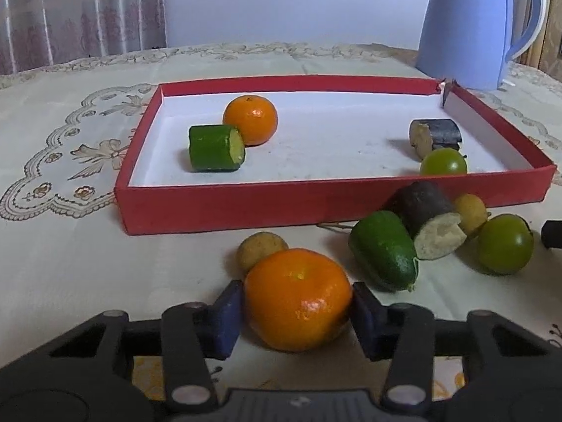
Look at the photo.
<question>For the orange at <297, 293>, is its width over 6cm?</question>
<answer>no</answer>
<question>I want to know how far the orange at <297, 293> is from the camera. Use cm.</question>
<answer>12.7cm</answer>
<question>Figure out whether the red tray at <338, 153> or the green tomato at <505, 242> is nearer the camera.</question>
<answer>the green tomato</answer>
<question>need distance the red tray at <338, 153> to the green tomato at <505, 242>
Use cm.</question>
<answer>15.4cm</answer>
